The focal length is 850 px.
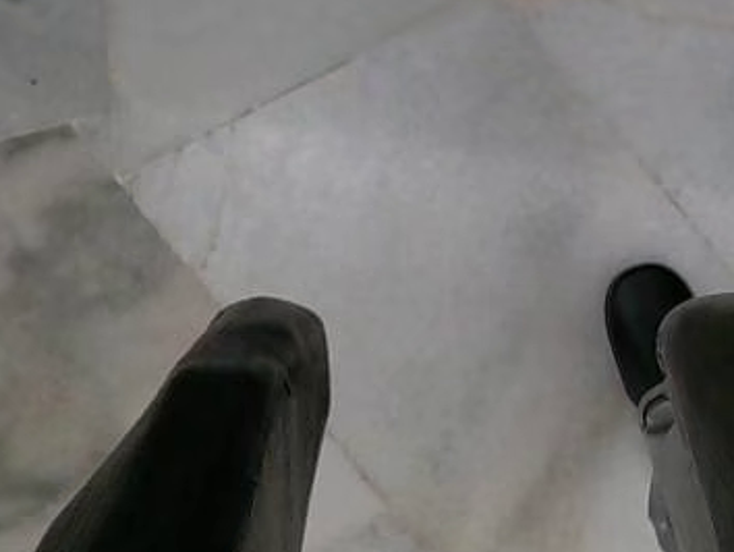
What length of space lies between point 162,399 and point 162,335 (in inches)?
24.58

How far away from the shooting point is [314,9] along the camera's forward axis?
662 mm

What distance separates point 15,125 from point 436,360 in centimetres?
39.5

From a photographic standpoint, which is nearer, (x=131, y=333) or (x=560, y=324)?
(x=560, y=324)

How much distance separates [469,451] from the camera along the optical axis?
25.87 inches

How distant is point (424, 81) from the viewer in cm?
64.8

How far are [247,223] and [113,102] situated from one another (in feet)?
0.484

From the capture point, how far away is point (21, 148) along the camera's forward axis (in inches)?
28.38

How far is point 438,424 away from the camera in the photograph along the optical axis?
0.661 metres

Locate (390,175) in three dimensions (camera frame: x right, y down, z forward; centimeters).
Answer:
(2.0, -7.7, 65.7)

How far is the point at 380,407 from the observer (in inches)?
26.38

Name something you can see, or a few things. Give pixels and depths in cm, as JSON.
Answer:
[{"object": "marble floor", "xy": [397, 96], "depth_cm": 65.2}]

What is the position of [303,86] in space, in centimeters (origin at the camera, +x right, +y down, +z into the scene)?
(-4.8, -14.7, 66.7)

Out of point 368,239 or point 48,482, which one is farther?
point 48,482

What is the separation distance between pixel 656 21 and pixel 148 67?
1.302ft

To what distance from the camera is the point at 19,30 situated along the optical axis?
715 mm

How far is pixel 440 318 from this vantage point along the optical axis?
656mm
